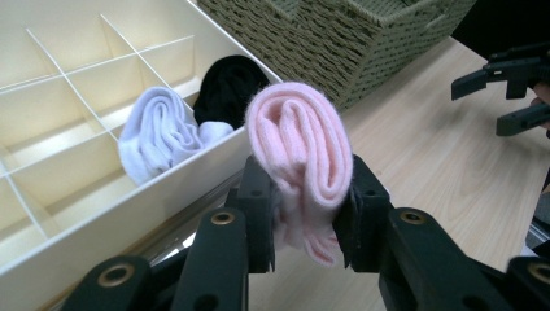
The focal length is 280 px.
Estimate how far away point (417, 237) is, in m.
0.063
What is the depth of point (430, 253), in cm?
5.8
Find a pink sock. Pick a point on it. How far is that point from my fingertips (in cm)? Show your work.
Where the fingertips would meet: pixel (299, 174), depth ≈ 11.4 cm
Pink sock: pixel (296, 132), depth ≈ 8.8 cm
Forward = object depth - fingertip depth = 8.8 - 11.4 = -2.6 cm
Right of the fingertips ≈ -0.3 cm
Down from the fingertips ≈ -1.5 cm
Straight-line distance = √(forward² + right² + down²) = √((-2.6)² + (-0.3)² + (-1.5)²) = 3.0 cm
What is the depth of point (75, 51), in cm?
26.0
